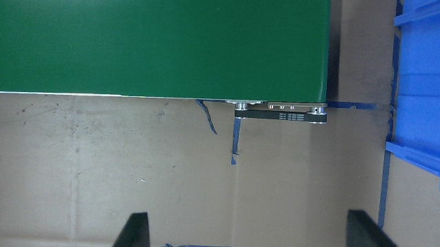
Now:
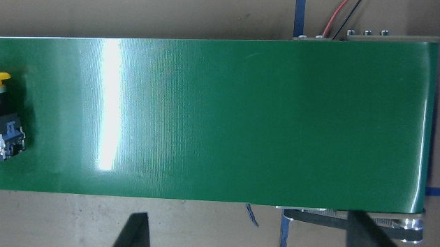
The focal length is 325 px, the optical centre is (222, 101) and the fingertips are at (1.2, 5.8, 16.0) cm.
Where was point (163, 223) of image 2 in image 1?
[143, 134]
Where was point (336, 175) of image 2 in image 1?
[266, 76]
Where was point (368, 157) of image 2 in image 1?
[288, 62]
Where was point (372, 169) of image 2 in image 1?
[291, 72]
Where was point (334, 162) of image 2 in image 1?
[264, 67]
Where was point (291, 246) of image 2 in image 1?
[241, 149]
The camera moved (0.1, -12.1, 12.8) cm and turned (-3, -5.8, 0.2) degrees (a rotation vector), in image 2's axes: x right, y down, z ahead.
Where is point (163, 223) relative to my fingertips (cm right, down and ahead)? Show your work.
In image 1: (143, 134)
Lens distortion: small
Corrected for the turn = (143, 134) rotated by (3, 5.8, -0.2) degrees = (177, 117)
Parallax in y = 117 - 223 = -106 px
Pixels from centre = 117 - 101 = 16 px
Depth = (focal length × move down - pixels from centre × move ahead) / parallax = (325 × (-12.1) - 16 × 12.8) / (-106) = (-3932.5 - 204.8) / (-106) = -4137.3 / (-106) = 39.0 cm
Right of the camera = (x - centre x) × depth / focal length = (163 - 222) × 39.0 / 325 = -7.1 cm
Down from the camera = (y - centre y) × depth / focal length = (223 - 101) × 39.0 / 325 = 14.6 cm
From the fingertips = (right, down, depth) - fingertips = (-7.1, 14.6, 39.0) - (1.2, 5.8, 16.0) = (-8.3, 8.8, 23.0) cm
Is that point where the fingertips would close? no
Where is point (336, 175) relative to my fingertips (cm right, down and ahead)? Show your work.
In image 1: (266, 76)
Lens distortion: small
Corrected for the turn = (266, 76) rotated by (3, 5.8, -0.2) degrees = (300, 58)
Parallax in y = 58 - 175 = -117 px
Pixels from centre = 58 - 101 = -43 px
Depth = (focal length × move down - pixels from centre × move ahead) / parallax = (325 × (-12.1) - (-43) × 12.8) / (-117) = (-3932.5 - (-550.4)) / (-117) = -3382.1 / (-117) = 28.9 cm
Right of the camera = (x - centre x) × depth / focal length = (336 - 222) × 28.9 / 325 = 10.1 cm
Down from the camera = (y - centre y) × depth / focal length = (175 - 101) × 28.9 / 325 = 6.6 cm
From the fingertips = (right, down, depth) - fingertips = (10.1, 6.6, 28.9) - (1.2, 5.8, 16.0) = (8.9, 0.8, 12.9) cm
Is that point where the fingertips would close? no
